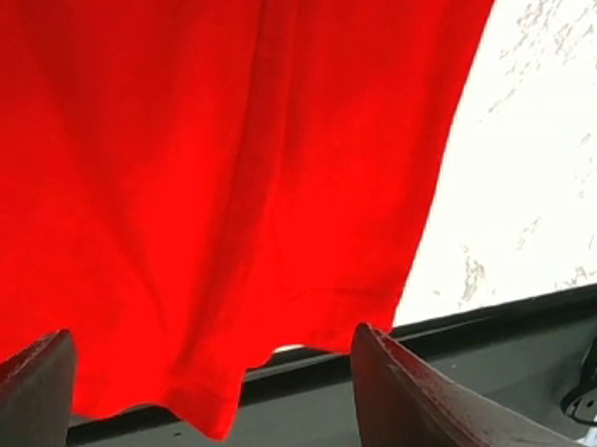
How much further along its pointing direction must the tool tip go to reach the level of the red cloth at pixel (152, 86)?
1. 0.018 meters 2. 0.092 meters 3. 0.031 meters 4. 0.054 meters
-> 2
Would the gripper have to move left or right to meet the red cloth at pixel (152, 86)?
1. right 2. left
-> 2
